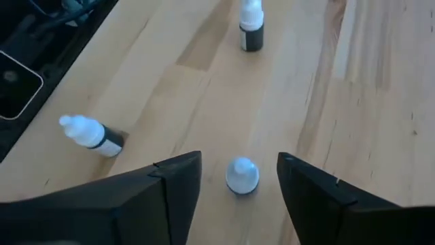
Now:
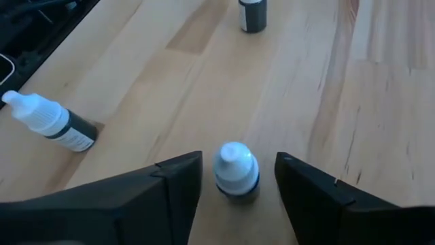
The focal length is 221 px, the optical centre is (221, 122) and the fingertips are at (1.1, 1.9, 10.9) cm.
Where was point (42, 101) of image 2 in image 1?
[87, 121]
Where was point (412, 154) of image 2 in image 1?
[373, 158]
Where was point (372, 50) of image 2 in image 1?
[349, 71]
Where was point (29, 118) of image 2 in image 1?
[79, 136]
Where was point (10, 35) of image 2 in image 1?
[36, 52]
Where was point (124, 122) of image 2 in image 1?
[145, 131]
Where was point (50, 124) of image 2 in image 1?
[93, 138]
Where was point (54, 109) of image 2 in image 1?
[95, 126]
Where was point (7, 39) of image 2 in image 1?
[34, 56]
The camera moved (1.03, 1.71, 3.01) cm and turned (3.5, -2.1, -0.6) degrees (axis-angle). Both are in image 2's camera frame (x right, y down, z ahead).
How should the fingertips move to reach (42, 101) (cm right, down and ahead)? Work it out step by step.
Same point in image 1: (87, 121)
Lens distortion: small
Corrected for the turn = (87, 121) rotated by (-3.5, 2.1, 0.6) degrees = (98, 133)
Parallax in x = 98 - 42 = 56 px
Pixels from centre = 98 - 221 = -123 px
Depth = (focal length × move right - pixels from centre × move ahead) / parallax = (221 × 1.03 - (-123) × 3.01) / 56 = (227.63 - (-370.23)) / 56 = 597.86 / 56 = 10.7 cm
Right of the camera ≈ -8.8 cm
Down from the camera ≈ -1.1 cm
Offset = (right, down, depth) - fingertips = (-8.8, -1.1, 10.7) - (1.1, 1.9, 10.9) = (-9.9, -3.0, -0.2) cm
Between the fingers? no
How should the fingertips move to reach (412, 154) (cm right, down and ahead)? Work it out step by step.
Same point in image 1: (373, 158)
Lens distortion: small
Corrected for the turn = (373, 158) rotated by (-3.5, 2.1, 0.6) degrees = (387, 175)
Parallax in x = 387 - 412 = -25 px
Pixels from centre = 387 - 221 = 166 px
Depth = (focal length × move right - pixels from centre × move ahead) / parallax = (221 × 1.03 - 166 × 3.01) / (-25) = (227.63 - 499.66) / (-25) = -272.03 / (-25) = 10.9 cm
Right of the camera ≈ 9.6 cm
Down from the camera ≈ 1.6 cm
Offset = (right, down, depth) - fingertips = (9.6, 1.6, 10.9) - (1.1, 1.9, 10.9) = (8.5, -0.3, 0.0) cm
Between the fingers? no
